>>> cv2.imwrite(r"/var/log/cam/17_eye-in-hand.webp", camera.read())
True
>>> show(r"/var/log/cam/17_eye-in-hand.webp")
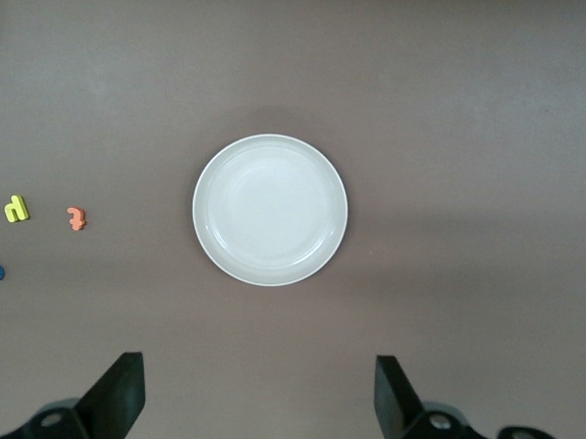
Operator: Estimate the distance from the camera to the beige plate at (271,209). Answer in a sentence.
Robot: From the lens, the beige plate at (271,209) is about 52.4 cm away.
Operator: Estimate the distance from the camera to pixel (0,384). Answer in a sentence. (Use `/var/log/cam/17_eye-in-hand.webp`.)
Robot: From where the picture was taken, pixel (0,384) is about 57.4 cm away.
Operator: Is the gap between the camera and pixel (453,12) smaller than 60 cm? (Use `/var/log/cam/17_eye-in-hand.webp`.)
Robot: Yes
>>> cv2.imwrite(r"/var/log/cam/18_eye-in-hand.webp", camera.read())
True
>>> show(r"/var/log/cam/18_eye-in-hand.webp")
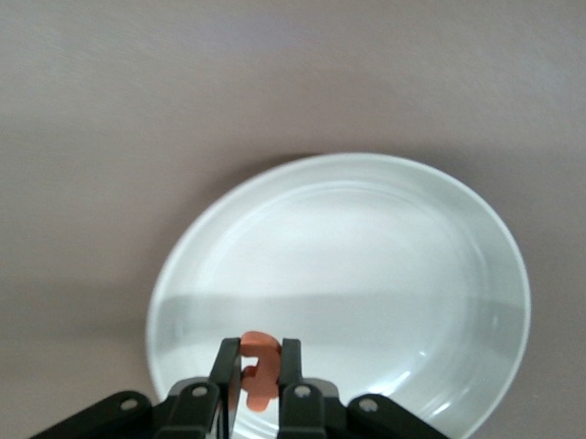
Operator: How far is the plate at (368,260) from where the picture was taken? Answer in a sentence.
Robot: The plate at (368,260) appears at a camera distance of 21.3 cm.
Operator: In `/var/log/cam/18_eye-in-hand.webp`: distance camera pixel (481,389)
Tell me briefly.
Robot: Pixel (481,389) lies at roughly 22.5 cm from the camera.
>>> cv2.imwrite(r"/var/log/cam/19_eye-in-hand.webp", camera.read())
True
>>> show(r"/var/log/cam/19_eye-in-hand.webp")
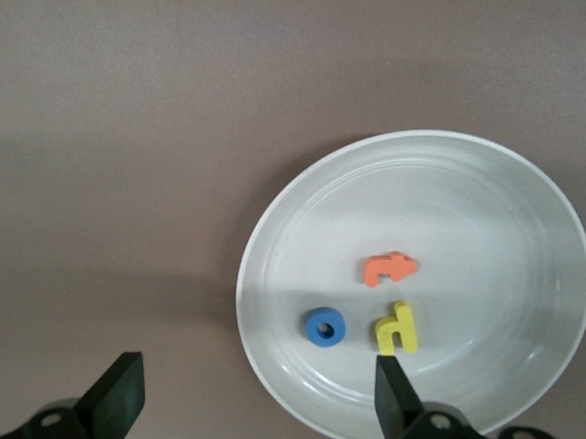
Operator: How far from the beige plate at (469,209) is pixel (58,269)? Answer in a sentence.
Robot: As the crow flies, pixel (58,269) to the beige plate at (469,209) is 25.9 cm.
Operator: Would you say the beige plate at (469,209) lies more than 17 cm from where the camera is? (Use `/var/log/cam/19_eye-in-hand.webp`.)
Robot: Yes
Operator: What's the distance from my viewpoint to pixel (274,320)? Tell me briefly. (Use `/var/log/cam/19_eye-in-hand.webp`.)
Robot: Looking through the camera, pixel (274,320) is about 24.3 cm away.
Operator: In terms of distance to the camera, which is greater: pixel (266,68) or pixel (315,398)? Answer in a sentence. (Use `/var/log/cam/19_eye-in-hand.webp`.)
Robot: As for pixel (266,68) and pixel (315,398), the farther away is pixel (315,398).
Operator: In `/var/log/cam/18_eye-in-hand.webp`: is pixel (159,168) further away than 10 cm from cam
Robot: Yes
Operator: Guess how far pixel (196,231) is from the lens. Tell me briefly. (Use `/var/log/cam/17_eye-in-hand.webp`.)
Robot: From the lens, pixel (196,231) is about 53.2 cm away.
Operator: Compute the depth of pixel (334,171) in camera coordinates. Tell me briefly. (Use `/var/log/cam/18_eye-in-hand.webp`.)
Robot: The distance from the camera to pixel (334,171) is 18.7 cm.
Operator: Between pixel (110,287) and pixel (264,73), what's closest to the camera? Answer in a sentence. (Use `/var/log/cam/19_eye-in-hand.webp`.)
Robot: Measured from the camera, the closer of pixel (110,287) and pixel (264,73) is pixel (264,73).
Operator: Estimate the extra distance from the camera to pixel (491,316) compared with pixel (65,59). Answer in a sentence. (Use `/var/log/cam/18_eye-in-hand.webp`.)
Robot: The depth of pixel (491,316) exceeds that of pixel (65,59) by 3.9 cm.
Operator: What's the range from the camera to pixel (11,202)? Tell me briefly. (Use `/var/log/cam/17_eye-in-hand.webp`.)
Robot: The range from the camera to pixel (11,202) is 52.1 cm.
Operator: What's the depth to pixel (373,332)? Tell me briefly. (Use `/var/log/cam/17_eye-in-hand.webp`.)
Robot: The distance from the camera to pixel (373,332) is 56.3 cm.
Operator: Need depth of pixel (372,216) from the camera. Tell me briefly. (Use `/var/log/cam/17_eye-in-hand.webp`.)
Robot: Pixel (372,216) lies at roughly 53.2 cm from the camera.
